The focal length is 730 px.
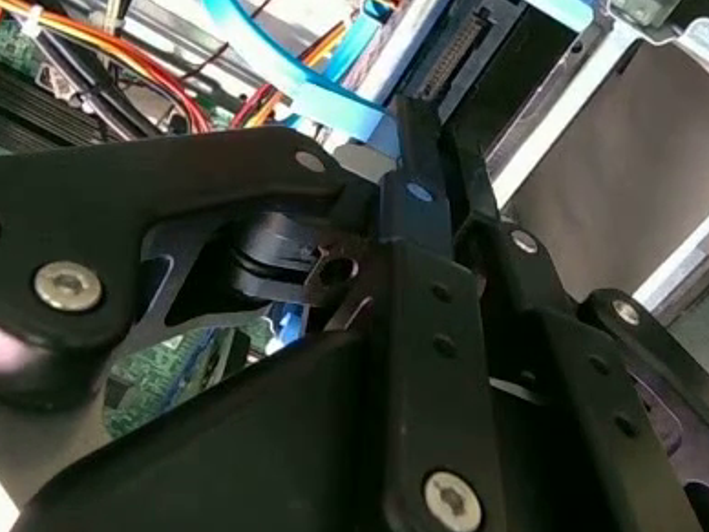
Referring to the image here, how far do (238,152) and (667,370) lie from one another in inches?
2.76

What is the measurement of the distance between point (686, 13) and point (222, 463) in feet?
0.429

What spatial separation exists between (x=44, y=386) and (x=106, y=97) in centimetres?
19.8

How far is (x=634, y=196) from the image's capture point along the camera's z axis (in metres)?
0.232

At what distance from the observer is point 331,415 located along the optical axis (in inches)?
3.10

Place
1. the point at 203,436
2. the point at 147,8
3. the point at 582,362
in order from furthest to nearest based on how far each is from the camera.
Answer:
the point at 147,8 → the point at 582,362 → the point at 203,436

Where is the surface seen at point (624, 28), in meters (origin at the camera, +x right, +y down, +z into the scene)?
(0.057, -0.050, 0.147)

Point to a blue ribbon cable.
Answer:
(245, 39)

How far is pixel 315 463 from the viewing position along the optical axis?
7.3cm

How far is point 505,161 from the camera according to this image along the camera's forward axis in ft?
0.550

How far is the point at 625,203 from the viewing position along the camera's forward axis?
236 millimetres

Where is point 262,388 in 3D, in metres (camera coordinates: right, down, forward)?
(-0.010, 0.013, 0.078)

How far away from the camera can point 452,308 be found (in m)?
0.092

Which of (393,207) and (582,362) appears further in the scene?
(393,207)

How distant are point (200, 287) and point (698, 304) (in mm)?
112

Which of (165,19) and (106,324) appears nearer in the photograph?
(106,324)

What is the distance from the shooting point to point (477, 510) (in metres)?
0.067

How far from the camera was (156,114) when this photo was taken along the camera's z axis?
297mm
